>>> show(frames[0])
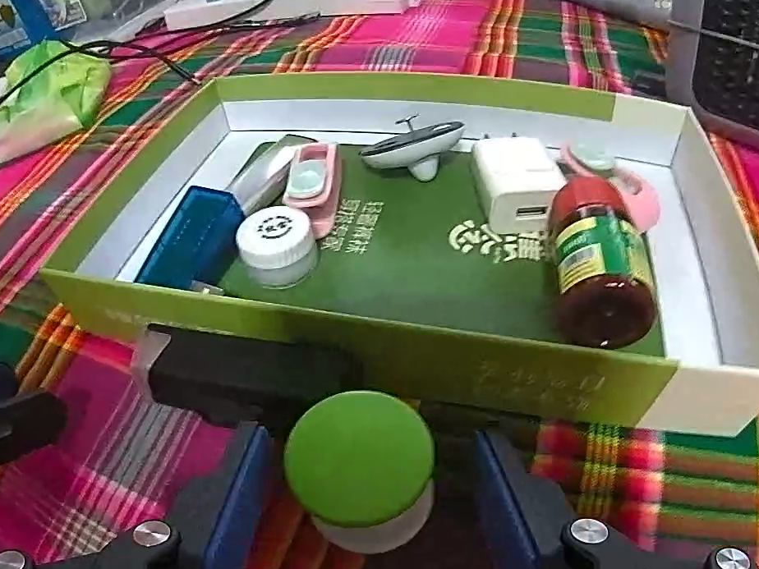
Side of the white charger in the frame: right.
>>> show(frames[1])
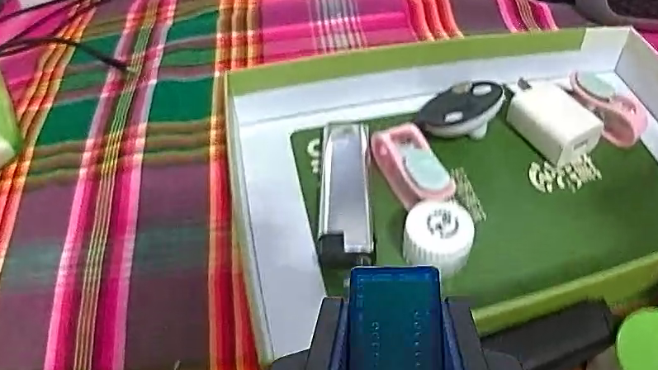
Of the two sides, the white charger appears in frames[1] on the right.
